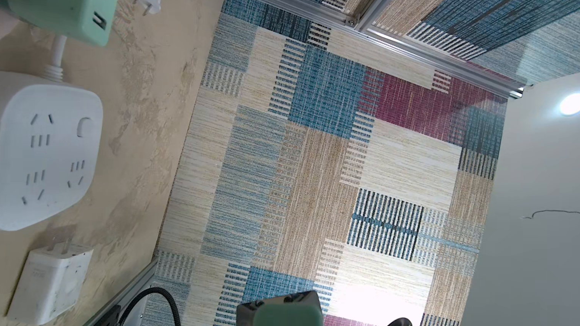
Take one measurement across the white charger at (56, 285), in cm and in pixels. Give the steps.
Actual size ≈ 5.6 cm
Endpoints: (21, 273), (79, 293)
Size in the image = √((79 - 21)² + (293 - 273)²) = 61 px
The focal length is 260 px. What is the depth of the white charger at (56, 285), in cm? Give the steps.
Distance = focal length × actual size / size in the image = 260 × 5.6 / 61 = 23.9 cm
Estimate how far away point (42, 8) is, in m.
0.124
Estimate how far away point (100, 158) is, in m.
0.306
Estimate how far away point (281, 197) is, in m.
0.731
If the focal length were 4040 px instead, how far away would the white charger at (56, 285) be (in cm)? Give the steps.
Distance = focal length × actual size / size in the image = 4040 × 5.6 / 61 = 370.9 cm
